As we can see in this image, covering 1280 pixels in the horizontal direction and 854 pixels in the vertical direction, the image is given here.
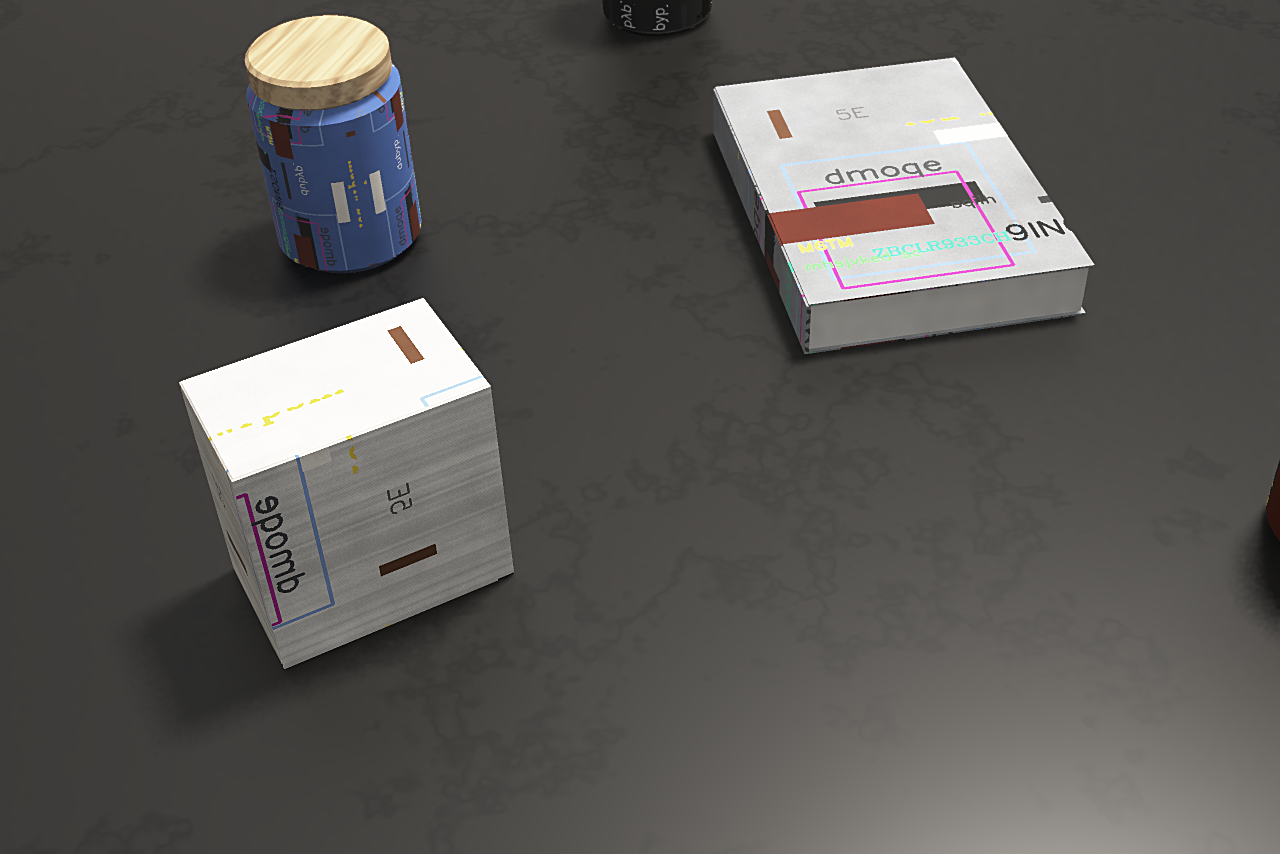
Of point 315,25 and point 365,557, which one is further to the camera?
point 315,25

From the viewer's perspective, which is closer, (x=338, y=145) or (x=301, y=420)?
(x=301, y=420)

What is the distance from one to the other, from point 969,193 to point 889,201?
3.9 centimetres

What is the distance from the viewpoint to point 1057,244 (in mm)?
737

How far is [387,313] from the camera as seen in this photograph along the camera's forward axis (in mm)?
599

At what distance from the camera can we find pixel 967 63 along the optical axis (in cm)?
91.9

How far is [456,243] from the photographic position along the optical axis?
2.633 feet

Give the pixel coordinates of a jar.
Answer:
(333, 143)

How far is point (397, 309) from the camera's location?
23.66 inches

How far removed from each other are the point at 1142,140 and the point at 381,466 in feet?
1.605

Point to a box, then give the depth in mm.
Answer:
[354, 477], 560 mm

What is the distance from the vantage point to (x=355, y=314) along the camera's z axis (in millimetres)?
761

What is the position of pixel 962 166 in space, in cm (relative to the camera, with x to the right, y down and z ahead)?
(15.9, -12.8, 78.8)

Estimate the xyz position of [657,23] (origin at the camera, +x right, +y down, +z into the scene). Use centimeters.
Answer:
(1.0, -23.8, 94.5)

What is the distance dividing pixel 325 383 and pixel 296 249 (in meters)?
0.226

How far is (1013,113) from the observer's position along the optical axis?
0.877 metres

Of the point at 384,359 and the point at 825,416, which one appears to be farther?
the point at 825,416

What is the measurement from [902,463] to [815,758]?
0.157 m

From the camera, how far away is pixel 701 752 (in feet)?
1.853
